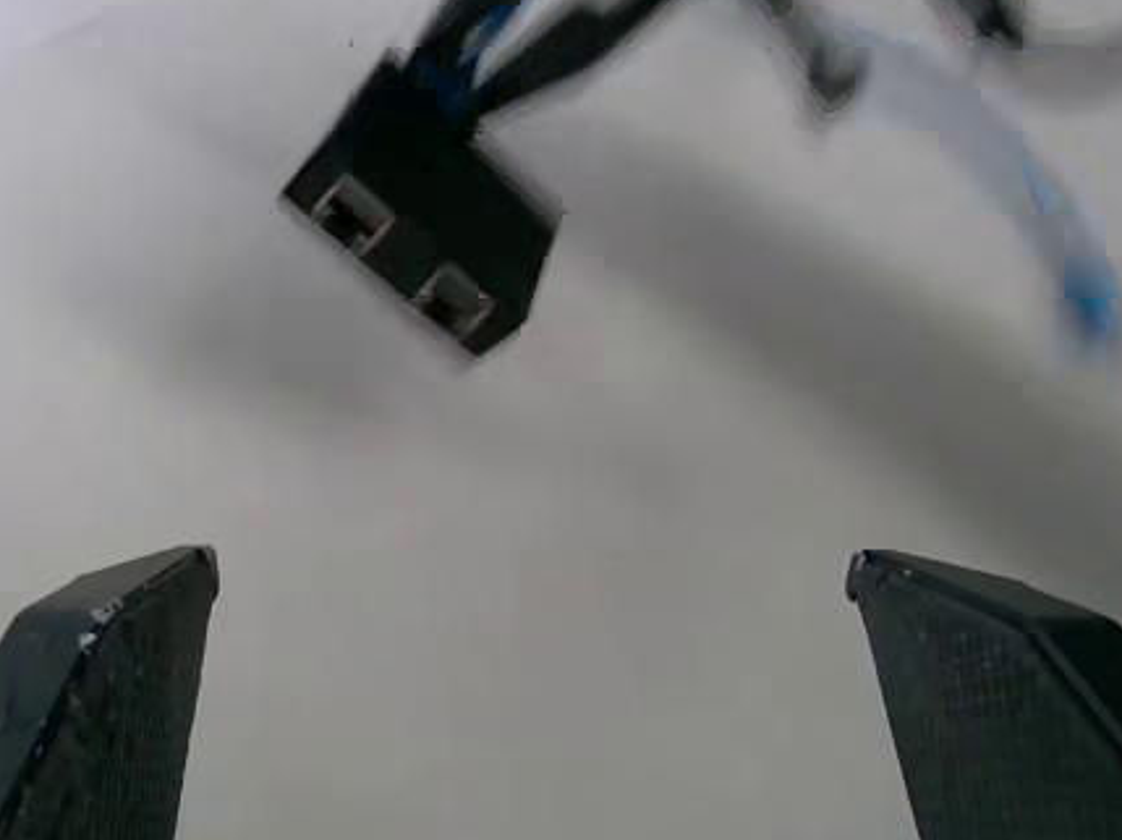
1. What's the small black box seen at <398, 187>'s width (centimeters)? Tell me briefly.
5 centimetres
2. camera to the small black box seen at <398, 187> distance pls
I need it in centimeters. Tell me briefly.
The camera is 21 centimetres from the small black box seen at <398, 187>.
